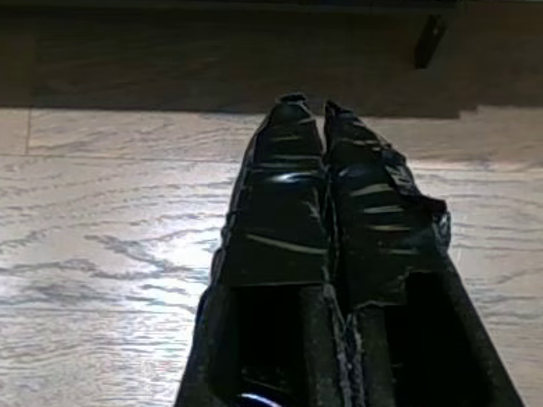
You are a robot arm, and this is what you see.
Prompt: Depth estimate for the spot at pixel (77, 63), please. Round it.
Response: 78 centimetres.

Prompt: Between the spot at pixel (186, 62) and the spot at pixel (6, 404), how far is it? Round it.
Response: 32 centimetres.

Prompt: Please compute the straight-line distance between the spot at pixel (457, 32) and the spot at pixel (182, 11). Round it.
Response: 25 centimetres.

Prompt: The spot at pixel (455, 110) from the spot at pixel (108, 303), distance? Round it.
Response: 34 centimetres.

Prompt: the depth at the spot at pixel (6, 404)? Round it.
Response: 68 centimetres.

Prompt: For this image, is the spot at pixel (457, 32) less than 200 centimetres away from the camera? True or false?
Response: True.

